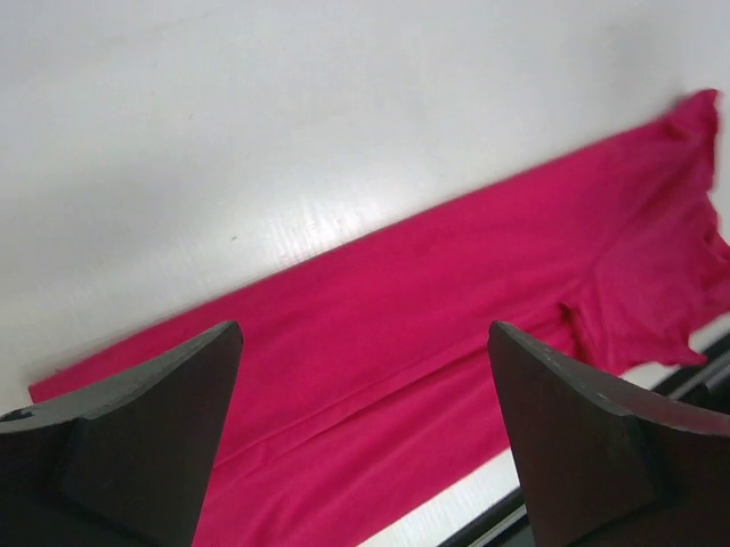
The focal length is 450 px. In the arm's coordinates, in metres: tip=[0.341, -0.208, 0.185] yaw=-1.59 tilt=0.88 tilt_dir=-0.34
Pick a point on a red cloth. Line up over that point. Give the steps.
Red cloth: pixel (363, 409)
Spot straight below the gripper: (275, 288)
Error right in the picture ≈ 0.064 m
Error up in the picture ≈ -0.094 m
Picture right, in the arm's axes = (cos(yaw), sin(yaw)) = (cos(-1.59), sin(-1.59)) = (-0.019, -1.000)
Picture up, in the arm's axes = (-sin(yaw), cos(yaw)) = (1.000, -0.019)
Move = error right × picture right + error up × picture up = 0.064 × (-0.019, -1.000) + (-0.094) × (1.000, -0.019) = (-0.095, -0.062) m
New position = tip + move = (0.341, -0.208) + (-0.095, -0.062) = (0.246, -0.270) m
Distance to move = √((-0.095)² + (-0.062)²) = 0.113 m
Lined up to begin with (within 0.02 m)? 0.113 ≥ 0.02, so no
